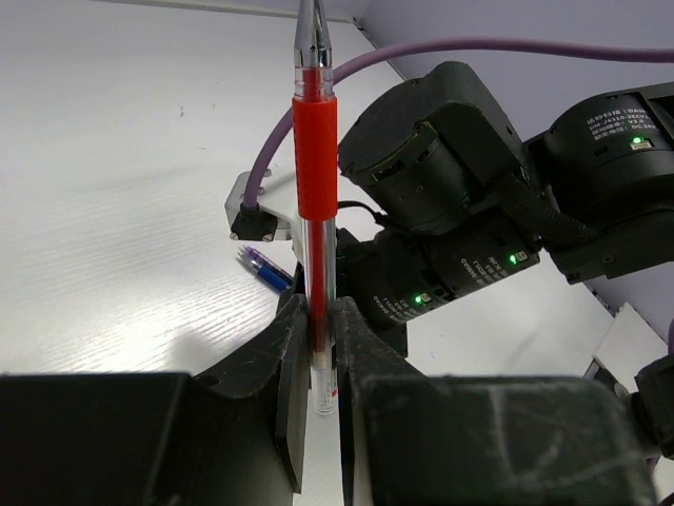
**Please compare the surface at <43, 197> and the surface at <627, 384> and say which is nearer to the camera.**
surface at <43, 197>

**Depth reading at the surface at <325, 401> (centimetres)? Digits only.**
14.2

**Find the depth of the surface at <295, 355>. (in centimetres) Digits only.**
10.0

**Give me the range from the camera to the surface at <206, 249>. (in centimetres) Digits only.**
36.9

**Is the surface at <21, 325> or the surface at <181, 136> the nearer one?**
surface at <21, 325>

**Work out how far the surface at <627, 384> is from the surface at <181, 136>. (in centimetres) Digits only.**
63.3

